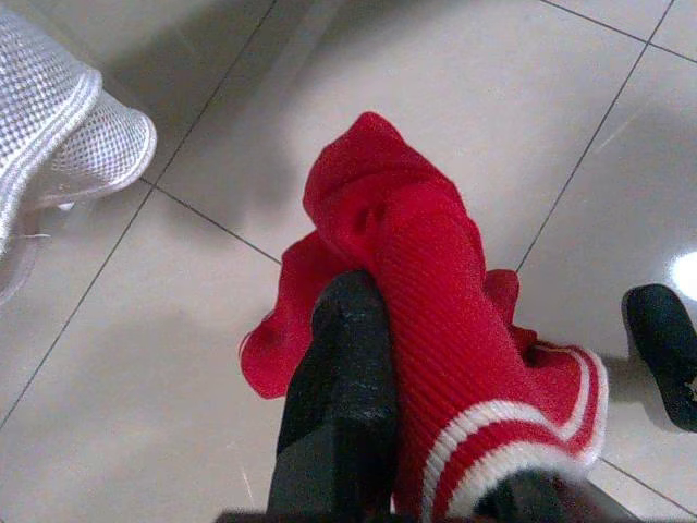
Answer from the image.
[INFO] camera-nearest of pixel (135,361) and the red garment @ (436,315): red garment @ (436,315)
